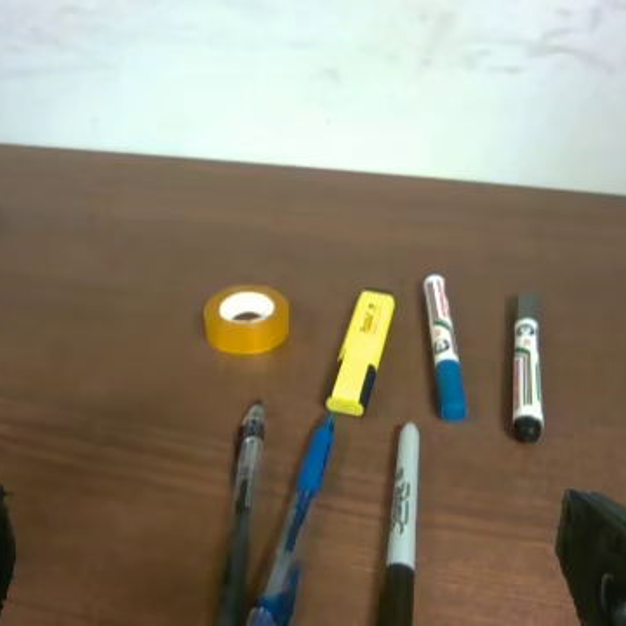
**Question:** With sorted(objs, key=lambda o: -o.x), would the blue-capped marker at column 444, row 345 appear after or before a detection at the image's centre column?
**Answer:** Before

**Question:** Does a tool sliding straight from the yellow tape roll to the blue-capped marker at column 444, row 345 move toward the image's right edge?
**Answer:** Yes

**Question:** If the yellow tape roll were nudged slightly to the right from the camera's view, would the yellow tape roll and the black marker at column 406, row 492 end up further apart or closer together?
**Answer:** Closer together

